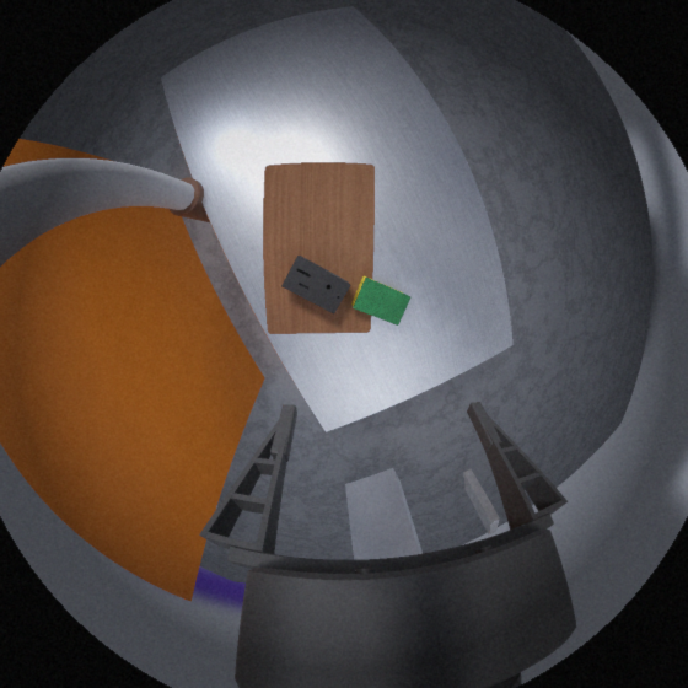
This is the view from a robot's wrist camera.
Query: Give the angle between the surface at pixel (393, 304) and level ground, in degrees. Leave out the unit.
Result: 0
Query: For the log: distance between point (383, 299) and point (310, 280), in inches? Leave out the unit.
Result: 6.0
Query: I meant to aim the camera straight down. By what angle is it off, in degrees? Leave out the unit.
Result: 21
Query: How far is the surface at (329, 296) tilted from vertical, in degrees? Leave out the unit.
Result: 90
